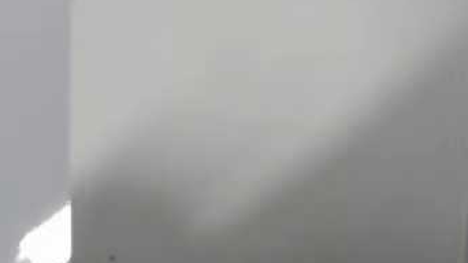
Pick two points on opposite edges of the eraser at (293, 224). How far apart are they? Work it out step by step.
Actual size ≈ 5.9 cm
Edges: (74, 224), (467, 224)
Apparent size = 467 − 74 = 393 px
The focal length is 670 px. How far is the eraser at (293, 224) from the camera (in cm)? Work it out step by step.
Distance = focal length × actual size ÷ apparent size = 670 × 5.9 ÷ 393 = 10.1 cm
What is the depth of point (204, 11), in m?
0.096
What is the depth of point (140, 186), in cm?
9.9
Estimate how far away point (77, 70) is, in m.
0.098
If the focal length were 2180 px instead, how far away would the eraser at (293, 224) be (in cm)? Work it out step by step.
Distance = focal length × actual size ÷ apparent size = 2180 × 5.9 ÷ 393 = 32.7 cm
